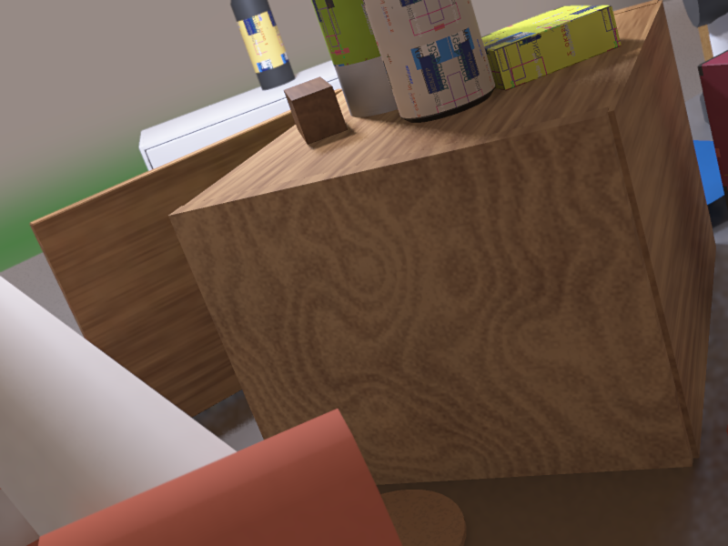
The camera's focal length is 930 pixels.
The block near (315, 109) and the box near (550, 43) are 17 cm apart.
With the surface at (475, 315) set to zero depth, the surface at (662, 93) sits at 10 cm.
The range from the camera to the block near (315, 109) is 66 cm.
The range from the camera to the box near (550, 43) is 61 cm.
Looking through the camera, the surface at (43, 463) is about 32 cm away.
